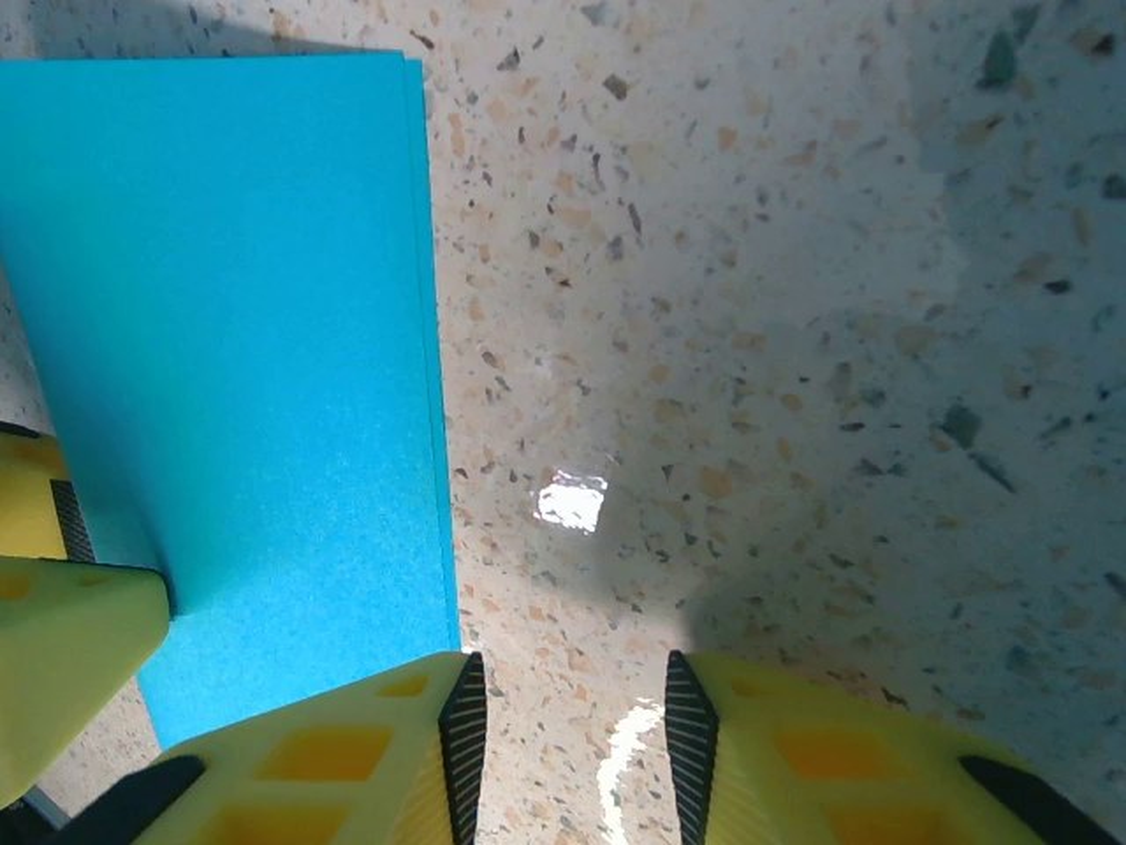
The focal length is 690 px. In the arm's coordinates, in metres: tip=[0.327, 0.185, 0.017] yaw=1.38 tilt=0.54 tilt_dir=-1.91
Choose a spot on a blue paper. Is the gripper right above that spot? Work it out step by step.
Blue paper: pixel (217, 254)
Spot straight below the gripper: (611, 642)
Offset right in the picture ≈ -0.068 m
Offset up in the picture ≈ 0.053 m
Picture right, in the arm's axes = (cos(yaw), sin(yaw)) = (cos(1.38), sin(1.38)) = (0.190, 0.982)
Picture up, in the arm's axes = (-sin(yaw), cos(yaw)) = (-0.982, 0.190)
Move = offset right × picture right + offset up × picture up = -0.068 × (0.190, 0.982) + 0.053 × (-0.982, 0.190) = (-0.065, -0.057) m
New position = tip + move = (0.327, 0.185) + (-0.065, -0.057) = (0.262, 0.128) m
Length of the move = √((-0.065)² + (-0.057)²) = 0.086 m
Lined up (within 0.02 m)? 0.086 ≥ 0.02, so no
